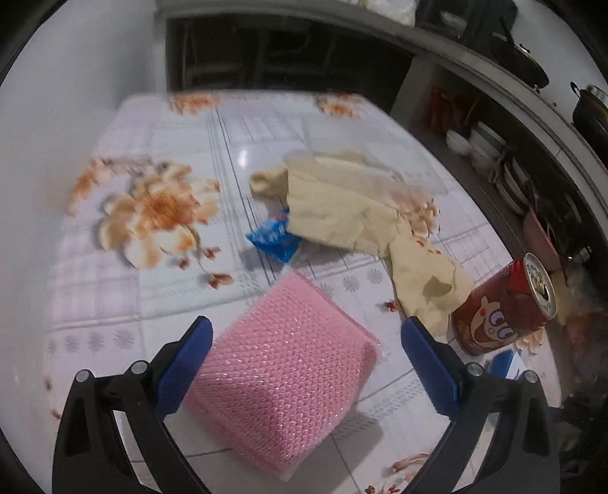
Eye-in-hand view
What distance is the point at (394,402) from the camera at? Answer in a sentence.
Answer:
The depth is 0.134 m.
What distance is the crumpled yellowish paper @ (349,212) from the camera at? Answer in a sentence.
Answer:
The depth is 0.179 m.
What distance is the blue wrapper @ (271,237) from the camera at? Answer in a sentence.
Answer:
The depth is 0.146 m.
